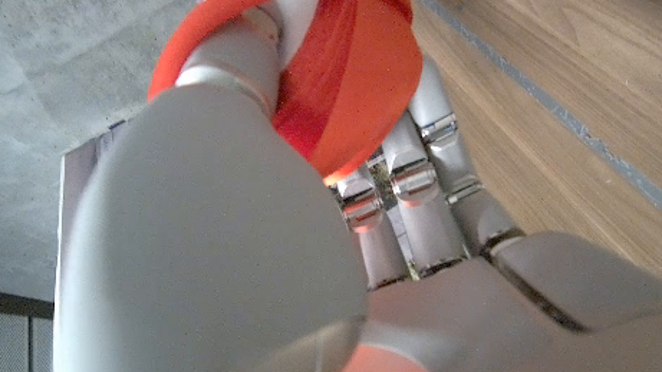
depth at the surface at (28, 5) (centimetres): 76
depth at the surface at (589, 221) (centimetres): 42
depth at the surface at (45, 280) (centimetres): 135
